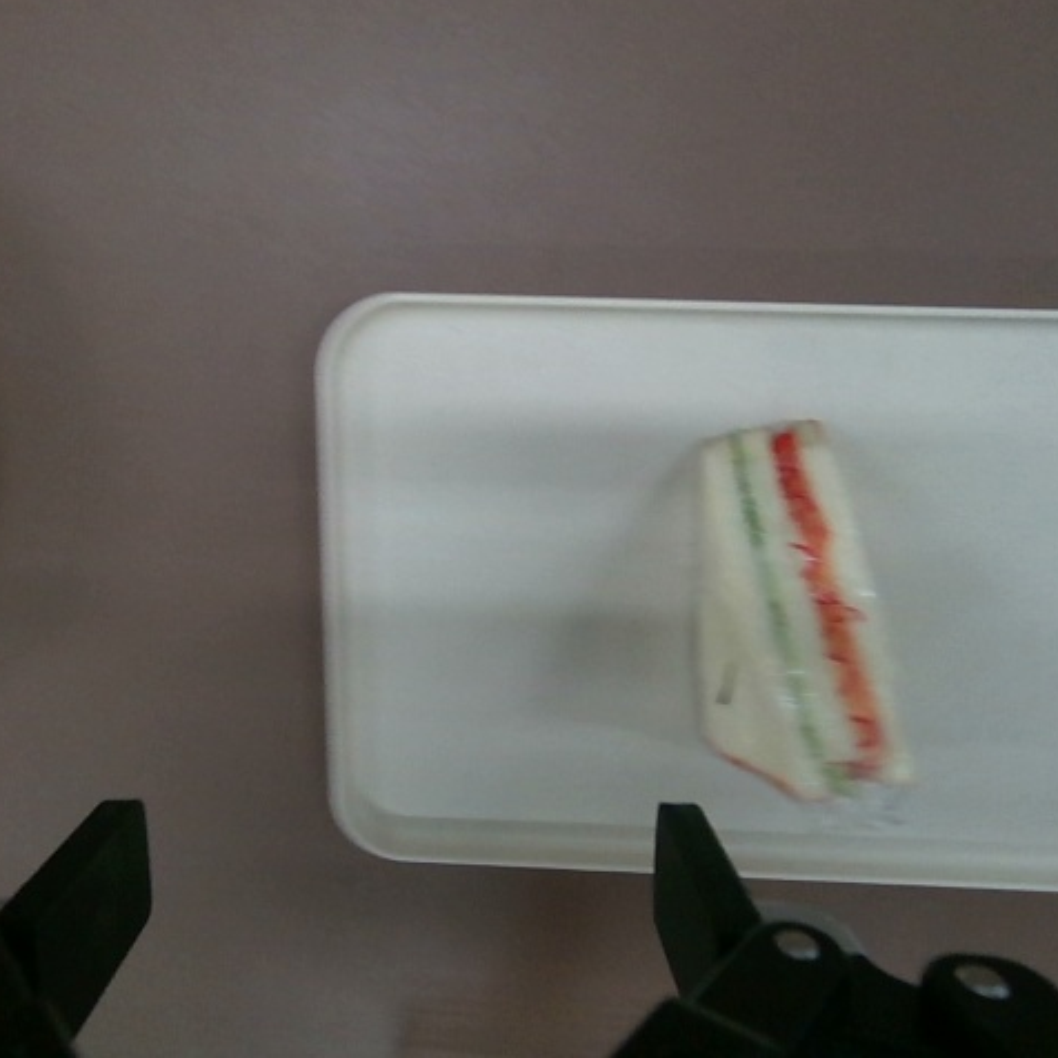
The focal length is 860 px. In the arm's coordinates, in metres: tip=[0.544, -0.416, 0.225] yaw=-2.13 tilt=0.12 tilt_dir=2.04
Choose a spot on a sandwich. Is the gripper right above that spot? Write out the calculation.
Sandwich: at (796, 614)
Spot straight below the gripper: (473, 521)
Error right in the picture ≈ 0.121 m
Error up in the picture ≈ -0.018 m
Picture right, in the arm's axes = (cos(yaw), sin(yaw)) = (cos(-2.13), sin(-2.13)) = (-0.531, -0.848)
Picture up, in the arm's axes = (-sin(yaw), cos(yaw)) = (0.848, -0.531)
Move = error right · picture right + error up · picture up = 0.121 · (-0.531, -0.848) + (-0.018) · (0.848, -0.531) = (-0.080, -0.093) m
Goal = tip + move = (0.544, -0.416) + (-0.080, -0.093) = (0.464, -0.509) m
Distance to move = √((-0.080)² + (-0.093)²) = 0.123 m
Lined up (within 0.02 m)? 0.123 ≥ 0.02, so no
